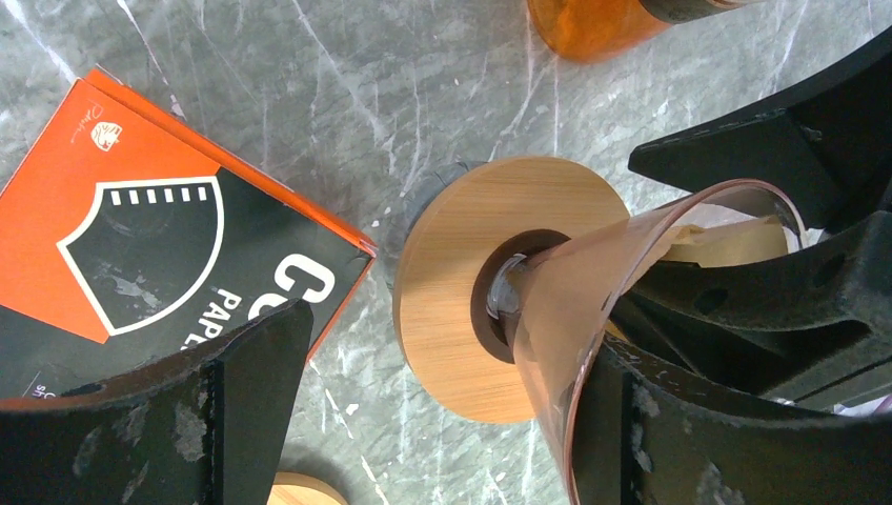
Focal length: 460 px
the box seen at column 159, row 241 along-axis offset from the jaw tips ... 1.5 inches.
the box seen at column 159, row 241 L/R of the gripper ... Left.
